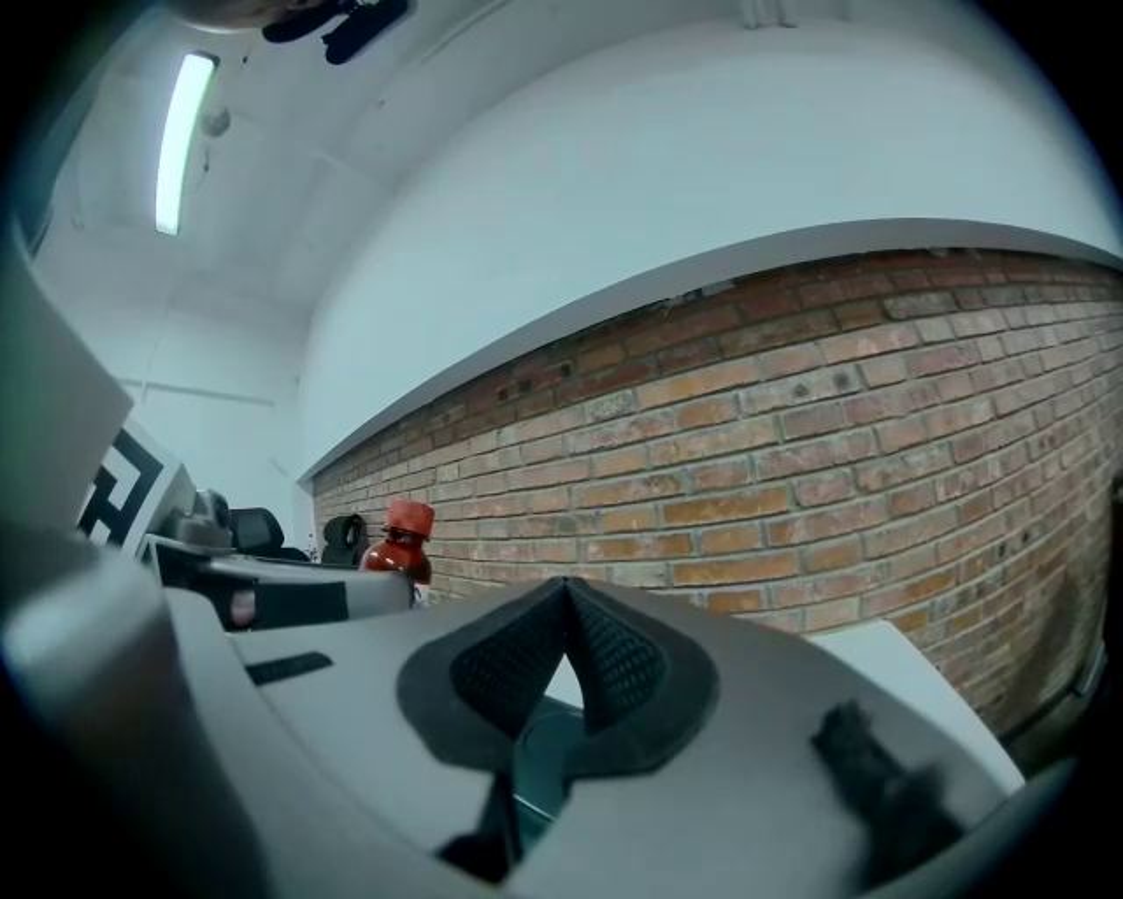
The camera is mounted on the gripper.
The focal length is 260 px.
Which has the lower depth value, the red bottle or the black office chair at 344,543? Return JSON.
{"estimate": "red bottle"}
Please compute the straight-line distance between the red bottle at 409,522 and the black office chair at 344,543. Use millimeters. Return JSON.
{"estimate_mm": 1299}
